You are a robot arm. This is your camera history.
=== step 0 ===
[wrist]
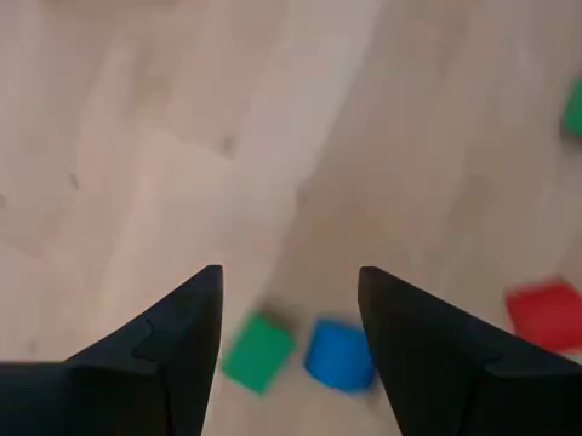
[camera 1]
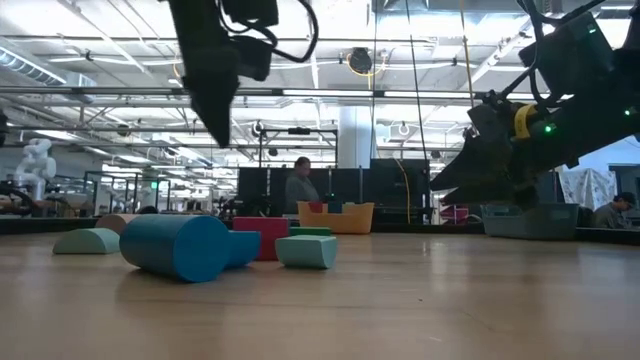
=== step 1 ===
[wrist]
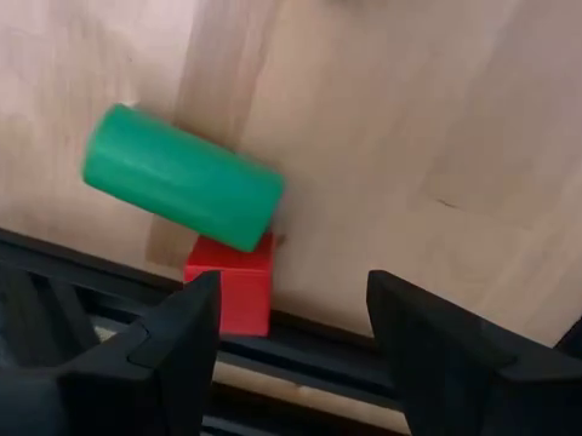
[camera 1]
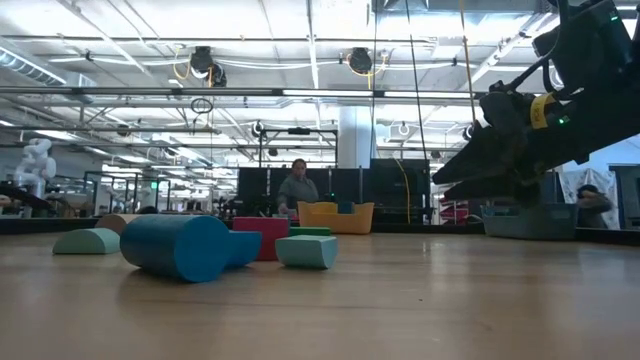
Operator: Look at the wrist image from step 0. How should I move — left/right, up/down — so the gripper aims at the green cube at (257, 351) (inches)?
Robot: 0.3 inches to the left / 3.2 inches down
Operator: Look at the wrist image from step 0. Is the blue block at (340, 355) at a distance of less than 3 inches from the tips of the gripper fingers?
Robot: No
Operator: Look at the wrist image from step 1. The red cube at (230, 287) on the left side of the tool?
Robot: Yes
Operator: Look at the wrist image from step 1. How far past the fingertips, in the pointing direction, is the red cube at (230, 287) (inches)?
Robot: 0.9 inches
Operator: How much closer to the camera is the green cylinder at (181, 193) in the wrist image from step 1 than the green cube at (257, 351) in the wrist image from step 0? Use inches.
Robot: 3.6 inches
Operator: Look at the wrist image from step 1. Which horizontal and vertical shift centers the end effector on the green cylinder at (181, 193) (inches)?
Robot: 1.3 inches to the left / 0.9 inches up
